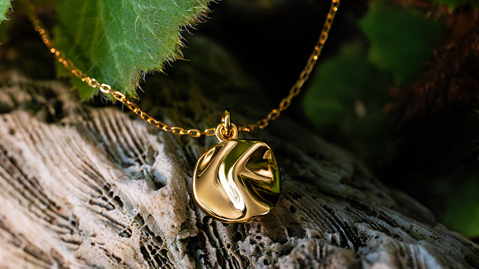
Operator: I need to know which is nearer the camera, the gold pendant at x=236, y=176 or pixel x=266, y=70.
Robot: The gold pendant at x=236, y=176.
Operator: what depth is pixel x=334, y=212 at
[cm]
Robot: 12.4cm.
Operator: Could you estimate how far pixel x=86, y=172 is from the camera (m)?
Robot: 0.132m.
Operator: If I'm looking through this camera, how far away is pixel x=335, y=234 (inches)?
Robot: 4.7in.
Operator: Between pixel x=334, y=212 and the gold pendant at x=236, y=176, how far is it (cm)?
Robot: 1.6cm.
